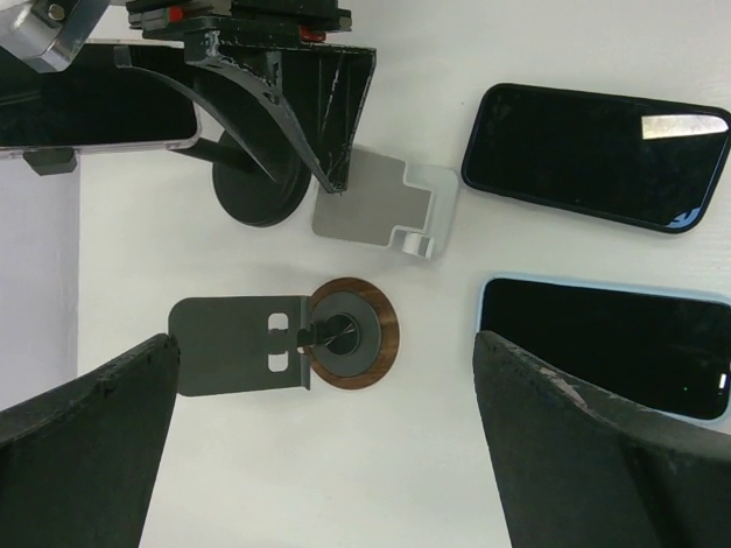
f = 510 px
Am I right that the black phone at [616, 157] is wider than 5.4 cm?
yes
